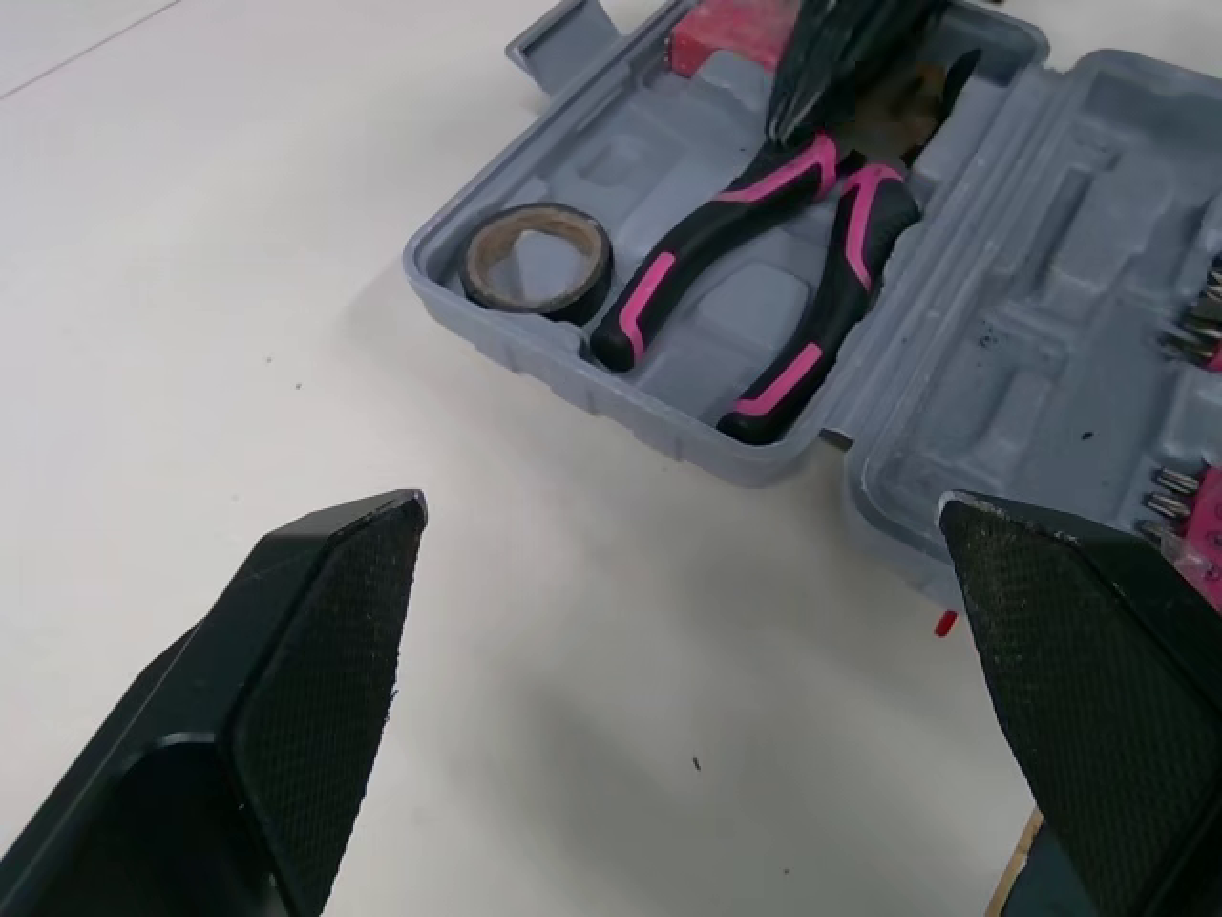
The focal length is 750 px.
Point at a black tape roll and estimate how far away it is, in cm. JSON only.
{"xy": [493, 237], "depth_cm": 22.0}
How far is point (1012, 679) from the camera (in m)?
0.082
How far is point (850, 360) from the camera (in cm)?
18.8
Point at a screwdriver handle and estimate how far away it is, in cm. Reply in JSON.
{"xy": [875, 211], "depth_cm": 21.1}
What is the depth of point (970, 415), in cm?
18.8
